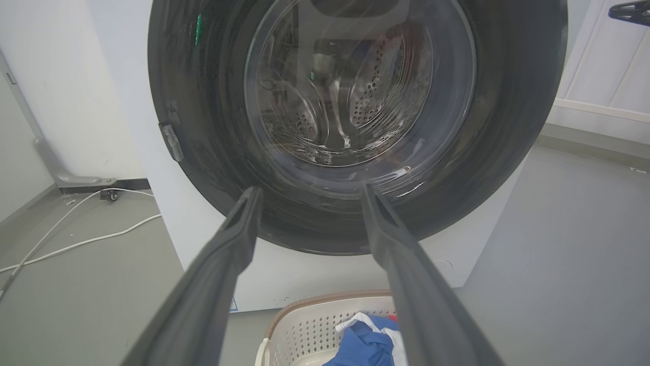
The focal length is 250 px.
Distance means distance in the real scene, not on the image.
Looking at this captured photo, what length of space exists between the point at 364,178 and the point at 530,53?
26.9 cm

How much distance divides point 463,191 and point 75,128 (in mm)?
1201

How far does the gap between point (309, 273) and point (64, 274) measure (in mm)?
713

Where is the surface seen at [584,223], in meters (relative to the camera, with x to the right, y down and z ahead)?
(0.911, 0.162, 0.821)

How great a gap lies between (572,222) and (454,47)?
92.8 centimetres

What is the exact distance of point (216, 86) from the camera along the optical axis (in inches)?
11.24

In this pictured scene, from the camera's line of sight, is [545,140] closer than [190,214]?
No

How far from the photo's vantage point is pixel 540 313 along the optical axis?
56.1cm

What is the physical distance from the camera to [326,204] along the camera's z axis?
39.2cm

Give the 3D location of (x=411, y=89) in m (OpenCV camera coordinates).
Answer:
(0.133, -0.131, 0.373)

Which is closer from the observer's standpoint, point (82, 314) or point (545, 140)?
point (82, 314)

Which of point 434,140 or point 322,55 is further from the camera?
point 434,140

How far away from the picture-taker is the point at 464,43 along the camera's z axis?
11.97 inches

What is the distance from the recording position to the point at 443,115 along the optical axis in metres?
0.37

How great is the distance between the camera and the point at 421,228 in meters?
0.40

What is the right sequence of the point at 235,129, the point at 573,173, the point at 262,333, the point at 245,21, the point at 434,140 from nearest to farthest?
the point at 245,21 → the point at 235,129 → the point at 434,140 → the point at 262,333 → the point at 573,173

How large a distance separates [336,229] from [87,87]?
964mm

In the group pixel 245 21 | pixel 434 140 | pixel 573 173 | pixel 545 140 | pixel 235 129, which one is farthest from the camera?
pixel 545 140

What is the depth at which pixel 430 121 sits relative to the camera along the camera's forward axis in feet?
1.27

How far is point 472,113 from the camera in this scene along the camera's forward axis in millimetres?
335

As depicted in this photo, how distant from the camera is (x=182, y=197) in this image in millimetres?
371

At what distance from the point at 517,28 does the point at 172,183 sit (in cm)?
47.9

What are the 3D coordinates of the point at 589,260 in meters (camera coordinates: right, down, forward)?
(0.785, 0.243, 0.688)
